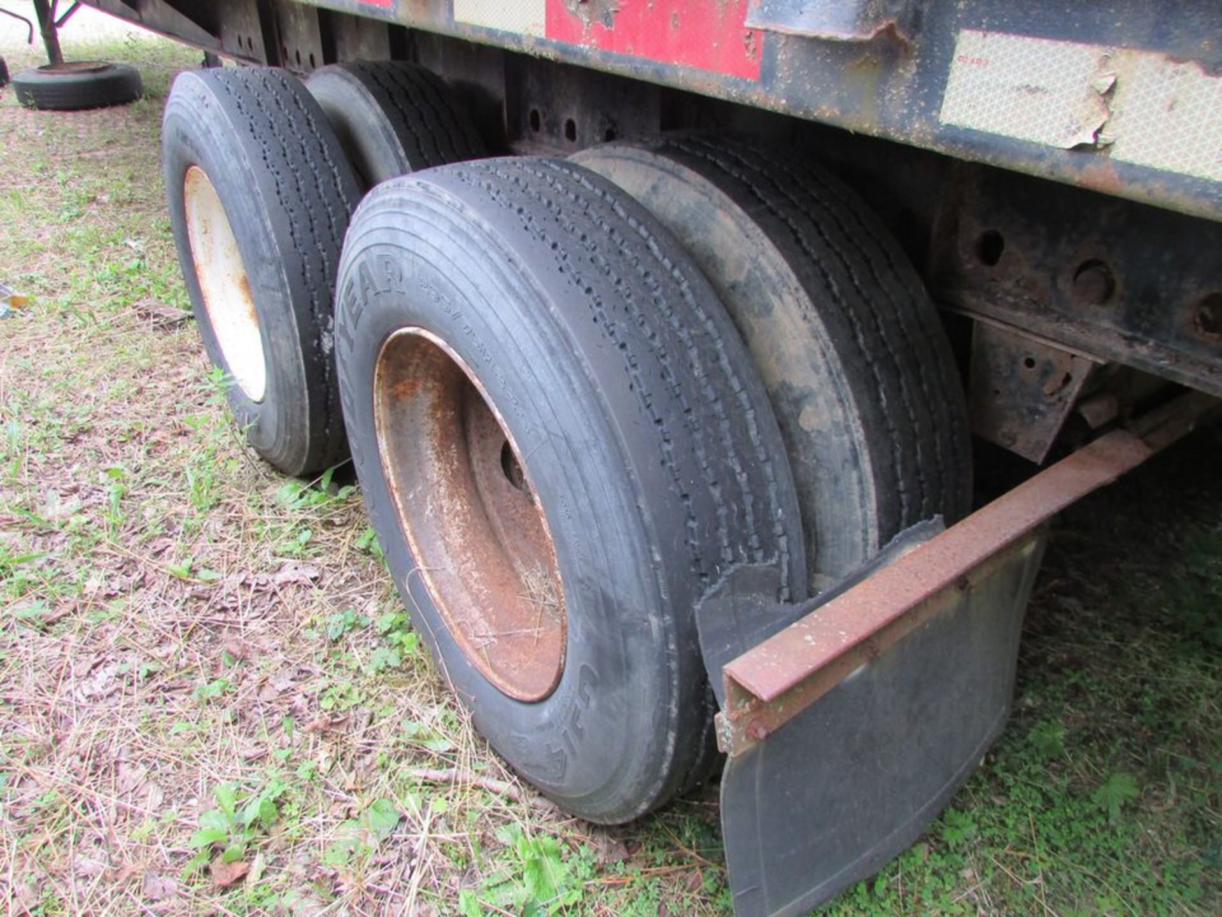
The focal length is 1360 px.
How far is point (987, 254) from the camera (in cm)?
164.6
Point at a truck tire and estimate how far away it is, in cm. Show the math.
Pixel: (556, 465)
Edges: (478, 162), (649, 807)
Size in the image = √((649 − 478)² + (807 − 162)²) = 667 px
Real size ≈ 82.4 cm
Distance from the camera = focal length × real size ÷ size in the image = 1360 × 82.4 ÷ 667 = 168.0 cm
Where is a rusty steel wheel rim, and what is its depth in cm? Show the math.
Pixel: (470, 515)
Edges: (400, 332), (539, 698)
Size in the image = √((539 − 400)² + (698 − 332)²) = 392 px
Real size ≈ 61.1 cm
Distance from the camera = focal length × real size ÷ size in the image = 1360 × 61.1 ÷ 392 = 212.0 cm
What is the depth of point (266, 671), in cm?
220.8
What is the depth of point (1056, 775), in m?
1.953
